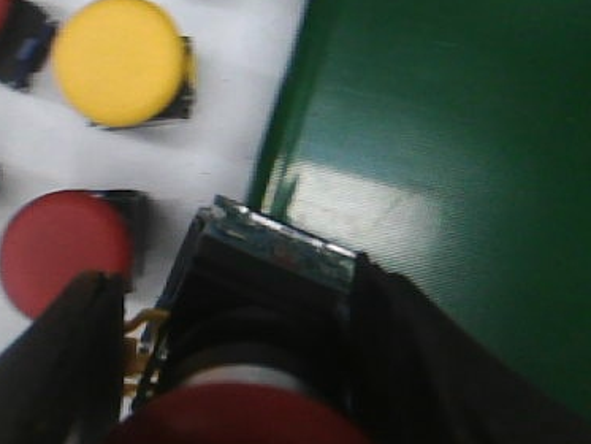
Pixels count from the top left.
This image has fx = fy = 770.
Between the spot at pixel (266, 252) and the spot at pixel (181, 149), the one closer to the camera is the spot at pixel (266, 252).
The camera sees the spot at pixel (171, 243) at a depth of 11.6 inches.
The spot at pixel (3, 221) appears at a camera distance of 11.4 inches.
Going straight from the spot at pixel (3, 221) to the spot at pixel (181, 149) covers 2.8 inches.
